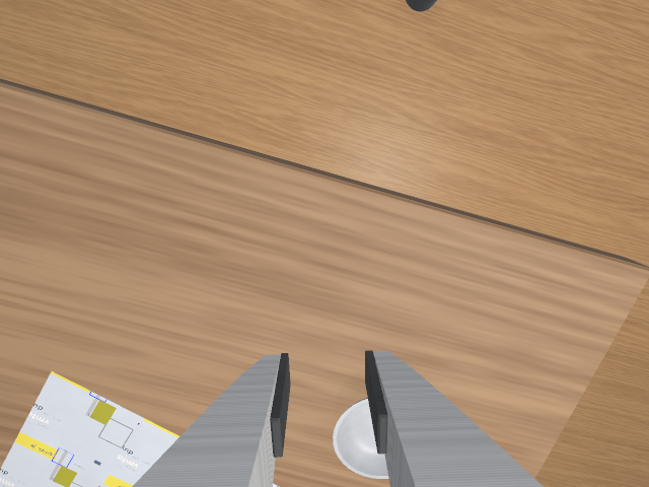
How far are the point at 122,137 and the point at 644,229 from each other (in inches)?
58.59

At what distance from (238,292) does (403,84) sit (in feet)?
3.228

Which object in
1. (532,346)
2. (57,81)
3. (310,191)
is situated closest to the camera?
(310,191)

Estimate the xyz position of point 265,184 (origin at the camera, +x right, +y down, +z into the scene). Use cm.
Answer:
(-4.0, -4.0, 25.0)

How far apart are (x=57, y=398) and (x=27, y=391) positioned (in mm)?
23

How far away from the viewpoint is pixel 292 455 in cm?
31.4

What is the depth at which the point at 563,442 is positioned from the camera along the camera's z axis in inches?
56.29

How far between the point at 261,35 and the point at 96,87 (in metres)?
0.500

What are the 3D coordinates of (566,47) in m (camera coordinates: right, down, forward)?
(0.673, -0.546, 1.045)

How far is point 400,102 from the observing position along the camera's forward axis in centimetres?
109.0

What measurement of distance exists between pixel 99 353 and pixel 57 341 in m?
0.032

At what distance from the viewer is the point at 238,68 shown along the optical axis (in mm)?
1067

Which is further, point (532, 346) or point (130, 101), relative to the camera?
point (130, 101)

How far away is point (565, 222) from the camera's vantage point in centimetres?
118.7

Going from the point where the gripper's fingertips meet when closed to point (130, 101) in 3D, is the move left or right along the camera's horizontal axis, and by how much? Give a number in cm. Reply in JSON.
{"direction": "left", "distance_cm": 56.7}

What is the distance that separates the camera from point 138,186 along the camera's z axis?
0.251m

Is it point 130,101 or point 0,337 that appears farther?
point 130,101

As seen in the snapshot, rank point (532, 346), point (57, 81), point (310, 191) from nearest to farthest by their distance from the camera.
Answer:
point (310, 191)
point (532, 346)
point (57, 81)

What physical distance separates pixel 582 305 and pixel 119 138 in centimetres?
34.2

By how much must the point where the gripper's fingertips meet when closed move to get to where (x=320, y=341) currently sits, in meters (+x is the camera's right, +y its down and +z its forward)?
(-0.004, 0.037, 0.171)

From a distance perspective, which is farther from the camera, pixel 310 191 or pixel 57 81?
pixel 57 81

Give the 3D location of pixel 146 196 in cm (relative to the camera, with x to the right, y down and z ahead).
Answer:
(-12.0, -3.2, 25.3)

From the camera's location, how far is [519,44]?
3.424 ft

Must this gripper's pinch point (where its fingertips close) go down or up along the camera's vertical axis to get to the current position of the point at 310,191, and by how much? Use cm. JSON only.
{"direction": "up", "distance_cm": 7.2}

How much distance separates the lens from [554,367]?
0.289m

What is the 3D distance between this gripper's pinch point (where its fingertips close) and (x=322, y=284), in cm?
15.8

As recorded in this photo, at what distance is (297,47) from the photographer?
105.0 cm
